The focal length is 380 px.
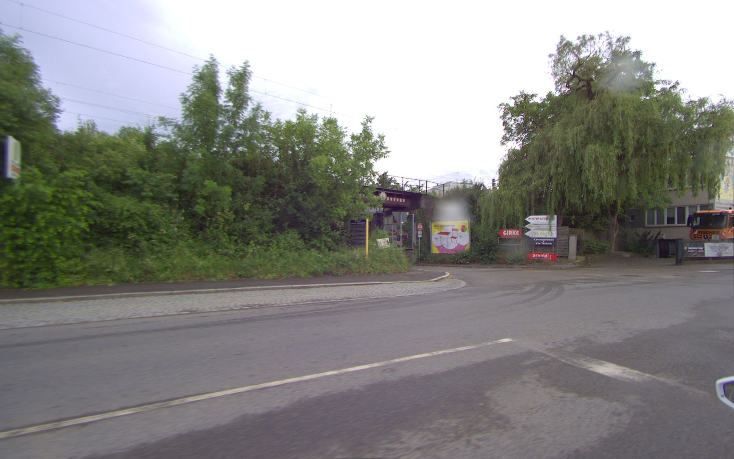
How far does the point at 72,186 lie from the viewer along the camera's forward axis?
1105cm

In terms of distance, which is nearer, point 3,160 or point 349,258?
point 3,160

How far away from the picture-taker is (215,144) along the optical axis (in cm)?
1273

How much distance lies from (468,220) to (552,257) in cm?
757

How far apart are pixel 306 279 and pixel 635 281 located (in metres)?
10.5

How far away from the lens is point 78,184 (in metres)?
11.0

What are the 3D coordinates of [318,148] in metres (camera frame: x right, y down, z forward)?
(-2.20, -3.41, 16.08)

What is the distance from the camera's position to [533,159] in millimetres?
25839

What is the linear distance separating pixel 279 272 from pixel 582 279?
9.89 meters

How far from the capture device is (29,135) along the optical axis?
9516 millimetres

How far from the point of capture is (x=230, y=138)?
14466 millimetres

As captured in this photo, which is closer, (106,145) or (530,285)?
(530,285)

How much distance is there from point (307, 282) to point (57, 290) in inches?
227

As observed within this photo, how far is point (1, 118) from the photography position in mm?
8639

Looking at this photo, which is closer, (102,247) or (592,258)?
(102,247)

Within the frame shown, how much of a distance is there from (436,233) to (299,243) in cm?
1811

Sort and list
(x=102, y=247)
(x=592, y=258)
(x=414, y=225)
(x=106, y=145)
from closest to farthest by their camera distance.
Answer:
1. (x=102, y=247)
2. (x=106, y=145)
3. (x=592, y=258)
4. (x=414, y=225)

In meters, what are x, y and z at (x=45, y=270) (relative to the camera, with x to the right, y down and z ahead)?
(-8.03, 0.91, 9.32)

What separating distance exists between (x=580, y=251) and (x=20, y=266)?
30388mm

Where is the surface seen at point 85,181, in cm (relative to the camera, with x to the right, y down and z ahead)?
(-801, -138, 1062)

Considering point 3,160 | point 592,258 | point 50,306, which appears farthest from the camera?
point 592,258

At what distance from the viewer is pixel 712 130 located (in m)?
21.1

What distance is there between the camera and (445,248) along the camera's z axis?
29.8 m
